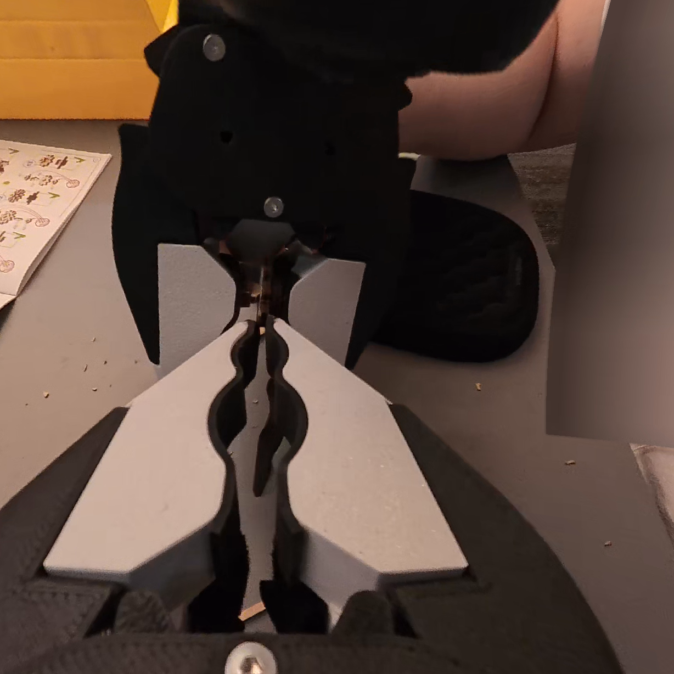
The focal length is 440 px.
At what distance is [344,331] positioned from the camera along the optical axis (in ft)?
0.52

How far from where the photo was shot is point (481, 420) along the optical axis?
0.25 m

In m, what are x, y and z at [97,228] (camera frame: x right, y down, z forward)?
(-0.172, -0.077, 0.297)

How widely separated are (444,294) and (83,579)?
246 mm

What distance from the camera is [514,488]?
0.23 meters

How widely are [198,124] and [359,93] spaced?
4.6cm

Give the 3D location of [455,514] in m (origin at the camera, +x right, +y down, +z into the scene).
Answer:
(0.019, 0.029, 0.075)

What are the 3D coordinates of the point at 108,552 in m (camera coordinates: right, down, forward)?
(-0.034, 0.033, 0.060)

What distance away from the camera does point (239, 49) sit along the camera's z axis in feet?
0.39

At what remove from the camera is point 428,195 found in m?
0.33

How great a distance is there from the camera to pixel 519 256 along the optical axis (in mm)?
302

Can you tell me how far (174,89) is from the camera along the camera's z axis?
11.6cm

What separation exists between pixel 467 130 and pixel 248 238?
246mm

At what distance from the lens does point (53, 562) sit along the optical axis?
0.189 ft

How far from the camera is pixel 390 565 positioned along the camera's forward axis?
65mm
